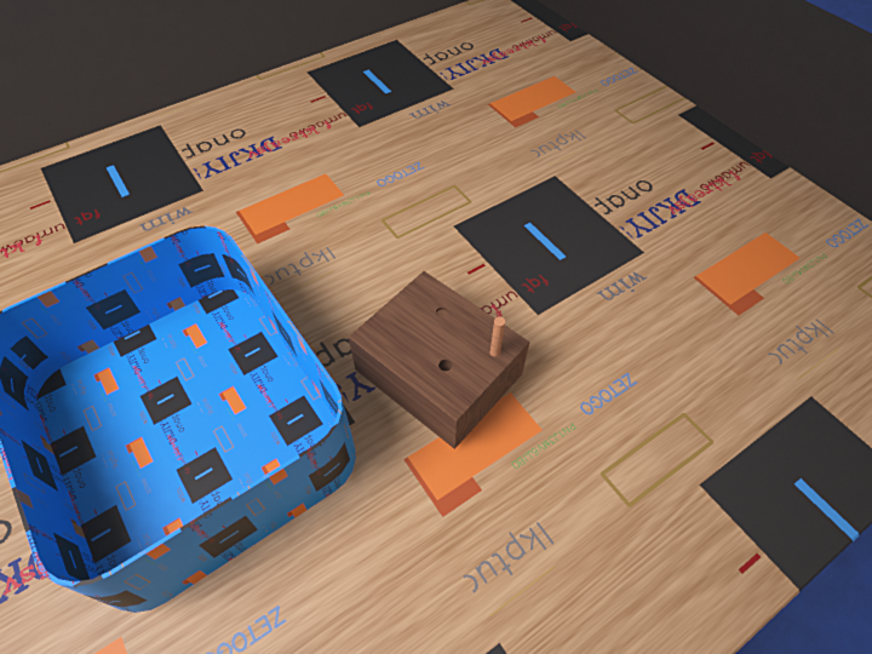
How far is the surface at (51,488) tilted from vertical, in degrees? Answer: 0
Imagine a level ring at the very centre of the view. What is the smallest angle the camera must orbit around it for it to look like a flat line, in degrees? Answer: 55
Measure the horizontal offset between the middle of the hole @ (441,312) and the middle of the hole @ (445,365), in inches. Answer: 2
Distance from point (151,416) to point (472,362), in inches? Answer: 12
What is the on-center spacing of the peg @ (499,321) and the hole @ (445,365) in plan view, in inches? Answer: 2
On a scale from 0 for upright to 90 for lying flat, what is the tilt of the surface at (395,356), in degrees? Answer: 90
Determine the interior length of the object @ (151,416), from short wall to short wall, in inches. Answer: 10
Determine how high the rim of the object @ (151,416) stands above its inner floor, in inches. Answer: 4
